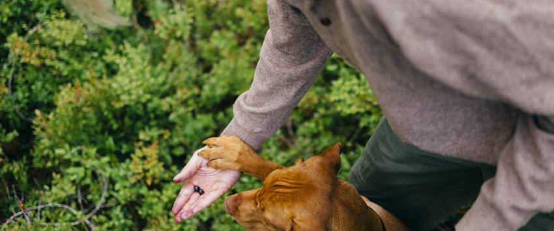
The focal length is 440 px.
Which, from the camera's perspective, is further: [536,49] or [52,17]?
[52,17]

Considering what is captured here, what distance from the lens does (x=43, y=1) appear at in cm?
343

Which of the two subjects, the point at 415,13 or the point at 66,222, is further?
the point at 66,222

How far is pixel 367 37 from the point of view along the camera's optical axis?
1.18 metres

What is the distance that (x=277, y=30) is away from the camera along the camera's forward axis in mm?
1696

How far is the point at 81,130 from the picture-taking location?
3069mm

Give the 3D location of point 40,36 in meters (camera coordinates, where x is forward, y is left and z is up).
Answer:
(3.33, 1.75, 0.59)

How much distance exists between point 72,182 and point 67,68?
2.75 ft

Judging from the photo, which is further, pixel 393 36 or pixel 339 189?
pixel 339 189

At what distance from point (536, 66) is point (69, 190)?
2764mm

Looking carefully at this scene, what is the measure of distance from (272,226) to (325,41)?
1133mm

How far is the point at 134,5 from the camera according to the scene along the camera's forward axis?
3771 millimetres

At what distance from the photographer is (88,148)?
119 inches

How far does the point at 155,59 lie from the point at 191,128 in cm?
75

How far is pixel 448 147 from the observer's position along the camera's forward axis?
1407 mm

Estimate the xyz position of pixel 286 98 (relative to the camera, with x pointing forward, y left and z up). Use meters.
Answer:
(1.99, -0.04, 0.08)

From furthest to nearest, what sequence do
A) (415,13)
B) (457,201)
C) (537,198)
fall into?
(457,201)
(537,198)
(415,13)

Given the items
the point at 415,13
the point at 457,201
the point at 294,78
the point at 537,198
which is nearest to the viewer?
the point at 415,13

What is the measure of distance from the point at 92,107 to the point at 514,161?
8.77 feet

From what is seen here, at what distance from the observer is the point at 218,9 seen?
3.82 metres

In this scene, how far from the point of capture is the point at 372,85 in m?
1.31

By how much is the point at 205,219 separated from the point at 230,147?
2.97ft

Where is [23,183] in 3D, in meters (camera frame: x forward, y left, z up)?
(2.97, 1.68, -0.45)
